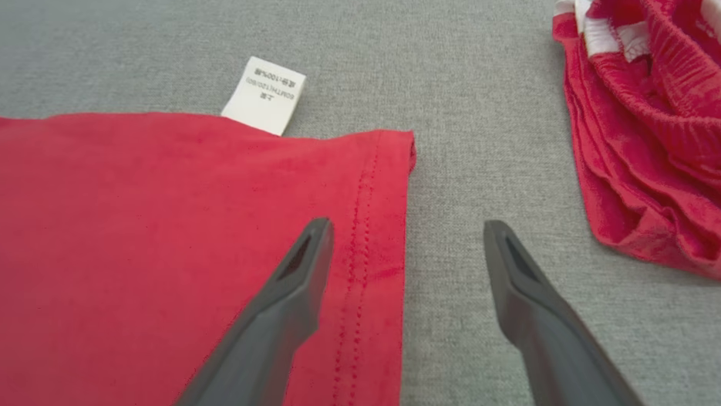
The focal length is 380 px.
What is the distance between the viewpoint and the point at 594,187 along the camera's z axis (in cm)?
14.3

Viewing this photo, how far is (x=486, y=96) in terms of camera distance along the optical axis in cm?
17.8

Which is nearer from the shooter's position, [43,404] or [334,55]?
[43,404]

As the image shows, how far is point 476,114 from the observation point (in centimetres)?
17.2

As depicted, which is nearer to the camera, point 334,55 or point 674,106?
point 674,106

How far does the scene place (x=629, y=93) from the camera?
5.74 inches

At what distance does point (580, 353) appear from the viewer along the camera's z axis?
0.216ft

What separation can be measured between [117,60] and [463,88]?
182mm

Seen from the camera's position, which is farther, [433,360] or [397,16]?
[397,16]

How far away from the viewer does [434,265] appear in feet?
0.440

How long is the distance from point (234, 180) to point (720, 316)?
0.584ft

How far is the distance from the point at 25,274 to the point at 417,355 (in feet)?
0.436

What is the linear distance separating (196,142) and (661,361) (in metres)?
0.183

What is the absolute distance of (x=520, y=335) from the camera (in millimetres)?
79

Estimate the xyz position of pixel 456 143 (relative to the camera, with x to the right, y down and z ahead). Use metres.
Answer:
(0.041, -0.026, 0.163)

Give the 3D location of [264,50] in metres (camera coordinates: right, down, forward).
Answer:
(-0.050, -0.081, 0.207)

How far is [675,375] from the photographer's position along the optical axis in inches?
4.33

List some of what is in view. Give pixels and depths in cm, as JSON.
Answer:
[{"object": "hem", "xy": [368, 177], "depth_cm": 13.7}]
